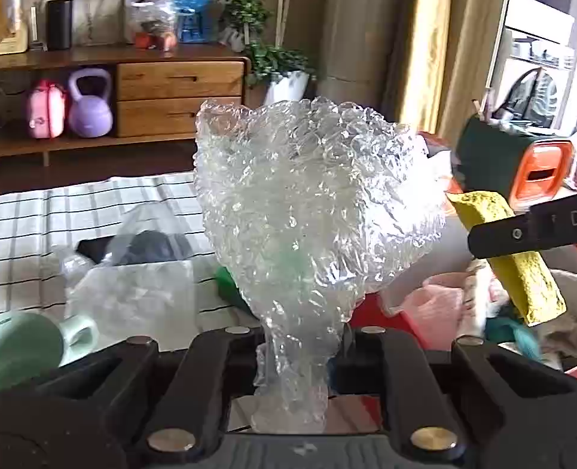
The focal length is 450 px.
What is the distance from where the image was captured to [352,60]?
71.08 inches

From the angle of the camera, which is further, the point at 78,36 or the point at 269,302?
the point at 78,36

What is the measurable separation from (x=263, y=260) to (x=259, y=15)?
1.856 m

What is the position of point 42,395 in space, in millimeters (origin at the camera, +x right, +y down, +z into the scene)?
(-43, 29, 67)

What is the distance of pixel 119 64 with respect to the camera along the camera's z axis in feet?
4.840

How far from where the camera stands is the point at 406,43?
5.418ft

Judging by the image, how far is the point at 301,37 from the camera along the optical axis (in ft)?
6.175

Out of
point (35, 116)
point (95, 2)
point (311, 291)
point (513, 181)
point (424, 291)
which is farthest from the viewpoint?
point (95, 2)

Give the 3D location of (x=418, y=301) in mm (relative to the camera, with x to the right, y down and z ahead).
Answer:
(107, 56, 358)

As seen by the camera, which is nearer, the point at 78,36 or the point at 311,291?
the point at 311,291

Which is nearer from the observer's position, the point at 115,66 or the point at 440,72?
the point at 115,66

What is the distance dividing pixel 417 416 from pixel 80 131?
1747 mm

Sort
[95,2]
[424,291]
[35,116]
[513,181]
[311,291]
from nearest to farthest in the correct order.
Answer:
[311,291]
[424,291]
[513,181]
[35,116]
[95,2]

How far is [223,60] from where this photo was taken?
5.385 feet

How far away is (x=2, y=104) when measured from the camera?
1577 mm

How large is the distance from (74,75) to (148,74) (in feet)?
0.967

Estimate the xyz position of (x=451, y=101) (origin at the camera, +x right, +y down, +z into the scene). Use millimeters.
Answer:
(704, -569, 1788)

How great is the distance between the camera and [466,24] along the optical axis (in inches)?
63.19

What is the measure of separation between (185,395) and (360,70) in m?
1.920

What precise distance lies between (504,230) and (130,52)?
1.713 m

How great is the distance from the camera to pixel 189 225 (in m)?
0.568

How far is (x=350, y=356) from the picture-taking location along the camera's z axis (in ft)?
0.327

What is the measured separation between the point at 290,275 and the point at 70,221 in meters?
0.519
